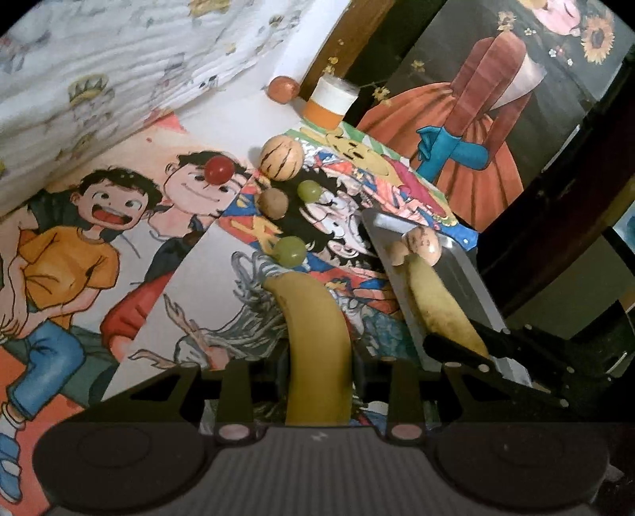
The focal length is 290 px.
Operator: Can the hand, opened 5 cm, get around the brown ball? Return a boolean.
Robot: true
Operator: Based on this photo, what's the distance between the yellow banana at pixel [316, 337] and the metal tray at pixel [468, 278]? (Unit: centimeters) Leave out the unit.
Robot: 34.8
Operator: how far the orange-and-white jar at pixel [331, 103] from the striped melon at pixel [279, 160]
(Unit: centimeters) Leave out the unit.
Robot: 29.0
Operator: the depth at the yellow banana? (Unit: centimeters) Leave out the unit.
Robot: 14.1
